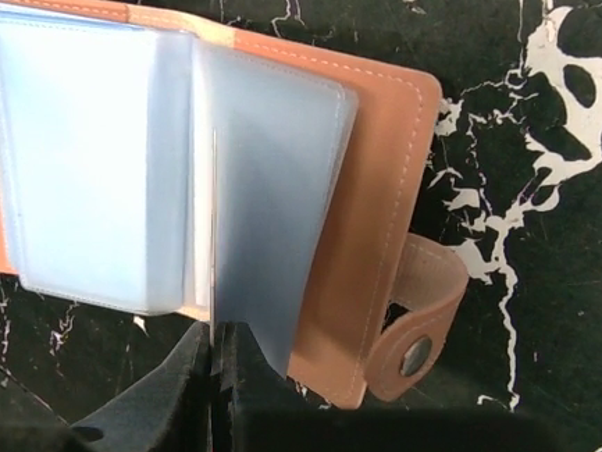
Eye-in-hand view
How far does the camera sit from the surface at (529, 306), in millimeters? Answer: 146
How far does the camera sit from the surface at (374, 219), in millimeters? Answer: 139
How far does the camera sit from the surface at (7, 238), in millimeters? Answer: 187
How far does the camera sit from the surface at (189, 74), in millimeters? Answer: 156
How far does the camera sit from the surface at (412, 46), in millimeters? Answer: 140
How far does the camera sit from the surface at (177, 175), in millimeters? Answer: 168
